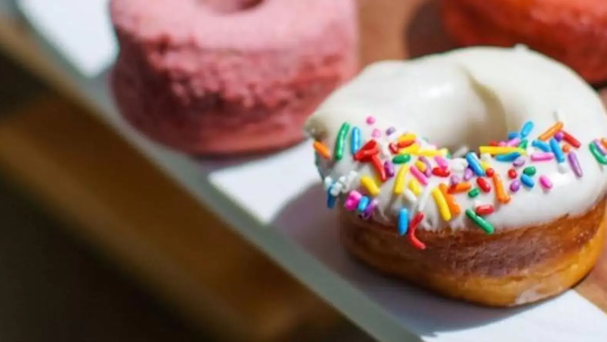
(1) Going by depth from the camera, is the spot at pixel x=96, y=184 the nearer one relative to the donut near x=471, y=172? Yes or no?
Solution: No
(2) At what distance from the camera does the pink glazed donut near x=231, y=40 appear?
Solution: 62.3 cm
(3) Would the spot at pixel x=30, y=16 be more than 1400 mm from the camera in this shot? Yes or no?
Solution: No
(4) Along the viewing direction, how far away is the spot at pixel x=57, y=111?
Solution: 81.7 cm
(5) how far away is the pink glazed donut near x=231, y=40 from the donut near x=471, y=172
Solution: 9.1 cm
